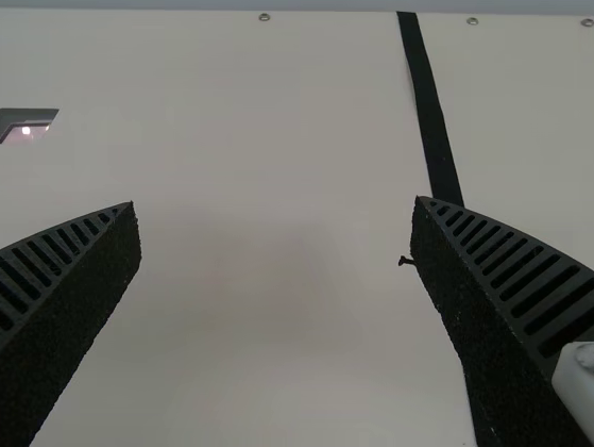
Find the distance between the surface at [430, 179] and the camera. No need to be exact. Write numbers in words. Thirty-five centimetres.
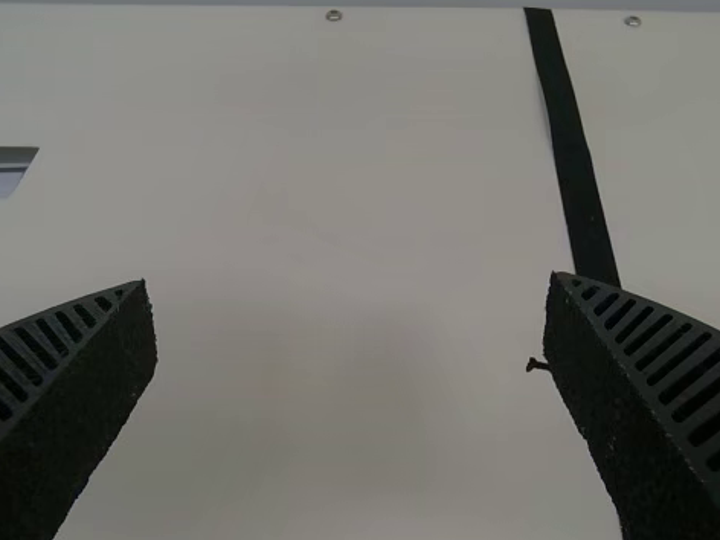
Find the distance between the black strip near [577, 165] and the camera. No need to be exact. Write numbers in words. Forty centimetres.
